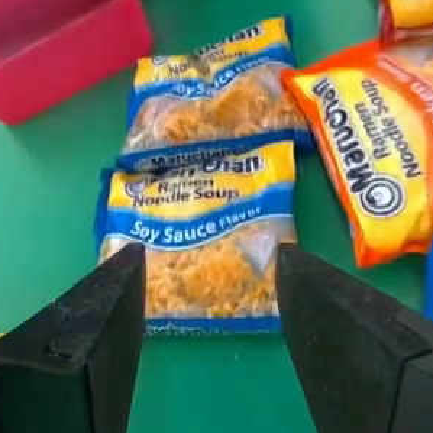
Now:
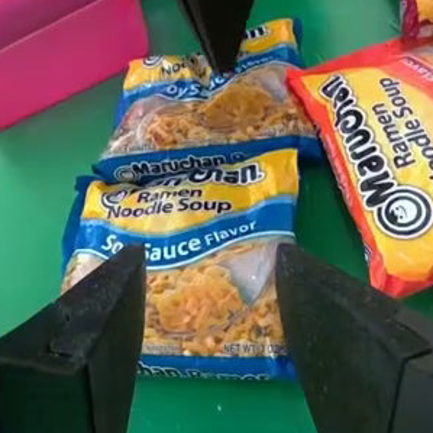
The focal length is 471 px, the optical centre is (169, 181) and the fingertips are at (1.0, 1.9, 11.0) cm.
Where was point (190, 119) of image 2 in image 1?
[199, 117]
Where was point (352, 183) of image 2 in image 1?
[339, 172]
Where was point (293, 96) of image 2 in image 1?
[287, 94]
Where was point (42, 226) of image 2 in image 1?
[71, 212]
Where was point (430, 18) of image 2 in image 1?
[404, 24]
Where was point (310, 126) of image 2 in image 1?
[303, 120]
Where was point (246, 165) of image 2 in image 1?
[250, 157]
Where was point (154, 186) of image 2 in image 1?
[171, 176]
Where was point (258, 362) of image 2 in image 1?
[268, 320]
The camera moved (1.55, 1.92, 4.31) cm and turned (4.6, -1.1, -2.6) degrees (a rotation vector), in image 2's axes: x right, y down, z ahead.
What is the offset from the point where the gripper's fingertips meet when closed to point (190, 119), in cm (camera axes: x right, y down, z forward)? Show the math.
Match in image 1: (199, 117)
Lens distortion: small
Without the rotation = (199, 117) rotated by (-4.6, 1.1, 2.6) degrees = (210, 157)
Disparity in y = 157 − 119 = 38 px
Pixels from centre = 157 − 181 = -24 px
Depth = (focal length × move down − pixels from centre × move ahead) / disparity = (471 × 1.92 − (-24) × 4.31) / 38 = (904.32 − (-103.44)) / 38 = 1007.76 / 38 = 26.5 cm
Right of the camera = (x − centre x) × depth / focal length = (190 − 169) × 26.5 / 471 = 1.2 cm
Down from the camera = (y − centre y) × depth / focal length = (119 − 181) × 26.5 / 471 = -3.5 cm
Offset = (right, down, depth) − fingertips = (1.2, -3.5, 26.5) − (1.0, 1.9, 11.0) = (0.2, -5.4, 15.5) cm
Is that point where the fingertips would close? no
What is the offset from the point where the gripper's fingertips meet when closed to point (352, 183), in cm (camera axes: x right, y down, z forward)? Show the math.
Match in image 1: (339, 172)
Lens distortion: small
Without the rotation = (339, 172) rotated by (-4.6, 1.1, 2.6) degrees = (349, 218)
Disparity in y = 218 − 183 = 35 px
Pixels from centre = 218 − 181 = 37 px
Depth = (focal length × move down − pixels from centre × move ahead) / disparity = (471 × 1.92 − 37 × 4.31) / 35 = (904.32 − 159.47) / 35 = 744.85 / 35 = 21.3 cm
Right of the camera = (x − centre x) × depth / focal length = (352 − 169) × 21.3 / 471 = 8.3 cm
Down from the camera = (y − centre y) × depth / focal length = (183 − 181) × 21.3 / 471 = 0.1 cm
Offset = (right, down, depth) − fingertips = (8.3, 0.1, 21.3) − (1.0, 1.9, 11.0) = (7.3, -1.8, 10.3) cm
Is that point where the fingertips would close? no
